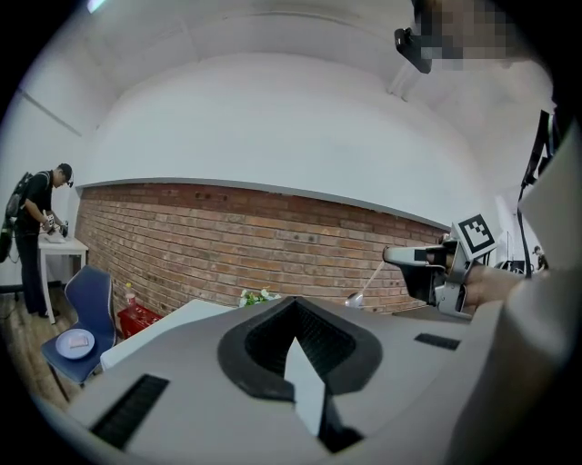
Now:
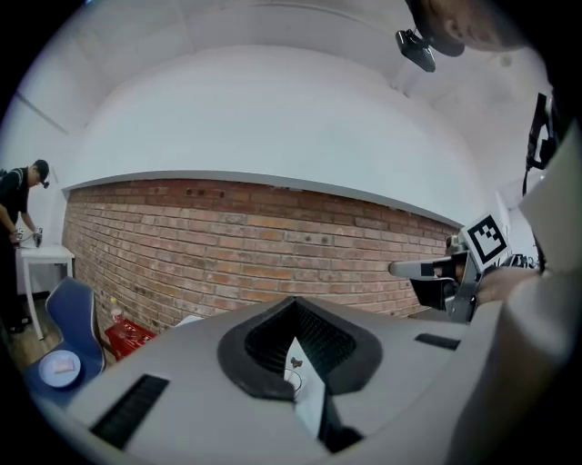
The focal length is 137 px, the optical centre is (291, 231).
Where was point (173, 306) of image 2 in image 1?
[180, 291]
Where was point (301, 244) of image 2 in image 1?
[290, 242]
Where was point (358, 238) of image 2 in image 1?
[343, 238]
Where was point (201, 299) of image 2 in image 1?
[205, 285]
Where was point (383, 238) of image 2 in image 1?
[367, 239]
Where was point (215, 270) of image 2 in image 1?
[217, 261]
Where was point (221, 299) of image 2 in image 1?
[222, 285]
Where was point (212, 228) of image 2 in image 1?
[216, 226]
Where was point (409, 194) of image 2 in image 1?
[393, 199]
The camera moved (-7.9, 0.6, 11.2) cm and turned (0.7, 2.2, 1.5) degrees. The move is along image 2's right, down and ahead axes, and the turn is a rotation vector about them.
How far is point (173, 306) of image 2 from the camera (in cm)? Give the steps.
Same point in image 1: (180, 291)
Lens distortion: too large to triangulate
Estimated depth ≈ 53.2 cm
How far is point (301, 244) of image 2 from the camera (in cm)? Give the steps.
Same point in image 1: (290, 242)
Lens distortion: small
With the camera's turn undone = (290, 242) rotated by (-0.7, -2.2, -1.5) degrees = (285, 244)
Shift in x = 285 − 301 = -16 px
Pixels from centre = 285 − 291 = -6 px
Depth = (focal length × move right − pixels from centre × move ahead) ÷ shift = (137 × (-7.9) − (-6) × 11.2) ÷ (-16) = (-1082.3 − (-67.2)) ÷ (-16) = -1015.1 ÷ (-16) = 63.4 cm
